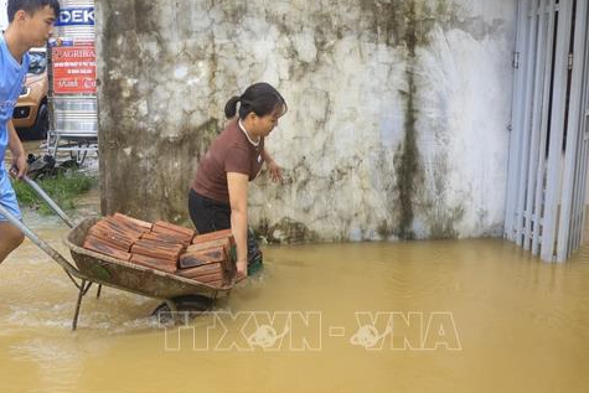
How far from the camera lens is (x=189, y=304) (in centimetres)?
404

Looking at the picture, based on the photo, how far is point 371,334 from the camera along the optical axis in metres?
4.00

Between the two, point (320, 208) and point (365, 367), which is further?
point (320, 208)

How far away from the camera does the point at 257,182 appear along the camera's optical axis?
18.7 ft

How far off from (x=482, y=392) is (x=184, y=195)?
3.22 meters

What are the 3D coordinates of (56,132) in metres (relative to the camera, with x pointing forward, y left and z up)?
(8.25, 3.05, 0.83)

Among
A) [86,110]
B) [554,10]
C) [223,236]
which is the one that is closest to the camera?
[223,236]

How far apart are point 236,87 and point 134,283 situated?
2.38 m

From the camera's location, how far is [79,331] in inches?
154

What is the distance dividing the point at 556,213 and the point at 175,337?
131 inches

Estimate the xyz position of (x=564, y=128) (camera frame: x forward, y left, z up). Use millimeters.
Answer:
(5221, -2242, 565)

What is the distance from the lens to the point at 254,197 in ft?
18.8

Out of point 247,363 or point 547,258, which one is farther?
point 547,258

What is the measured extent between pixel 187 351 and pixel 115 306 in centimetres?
88

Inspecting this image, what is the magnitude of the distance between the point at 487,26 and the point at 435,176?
1431 millimetres

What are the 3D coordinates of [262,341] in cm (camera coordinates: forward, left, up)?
(389, 19, -87)

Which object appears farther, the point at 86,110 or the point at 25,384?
the point at 86,110

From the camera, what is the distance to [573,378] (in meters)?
3.44

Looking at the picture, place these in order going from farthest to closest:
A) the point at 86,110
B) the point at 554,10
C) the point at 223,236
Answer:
1. the point at 86,110
2. the point at 554,10
3. the point at 223,236

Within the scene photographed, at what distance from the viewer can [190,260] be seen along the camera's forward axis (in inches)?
151

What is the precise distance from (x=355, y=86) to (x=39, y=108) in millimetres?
8188

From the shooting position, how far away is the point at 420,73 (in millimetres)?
5650

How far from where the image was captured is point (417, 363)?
3.63m
